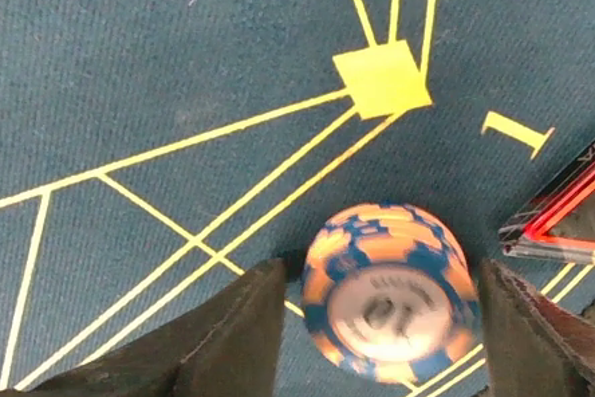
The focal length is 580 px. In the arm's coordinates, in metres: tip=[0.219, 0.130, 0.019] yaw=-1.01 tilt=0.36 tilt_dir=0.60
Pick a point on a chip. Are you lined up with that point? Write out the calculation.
Chip: pixel (393, 318)
Going straight down, the gripper lands at: (378, 305)
Offset right in the picture ≈ 0.003 m
Offset up in the picture ≈ 0.007 m, after correcting for the viewing angle (in raw pixels, the point is below the landing spot)
Picture right, in the arm's axes = (cos(yaw), sin(yaw)) = (cos(-1.01), sin(-1.01)) = (0.532, -0.847)
Picture up, in the arm's axes = (-sin(yaw), cos(yaw)) = (0.847, 0.532)
Move = offset right × picture right + offset up × picture up = 0.003 × (0.532, -0.847) + 0.007 × (0.847, 0.532) = (0.008, 0.001) m
Goal = tip + move = (0.219, 0.130) + (0.008, 0.001) = (0.227, 0.131) m
Length of the move = √(0.008² + 0.001²) = 0.008 m
Lined up (within 0.02 m)? 0.008 < 0.02, so yes
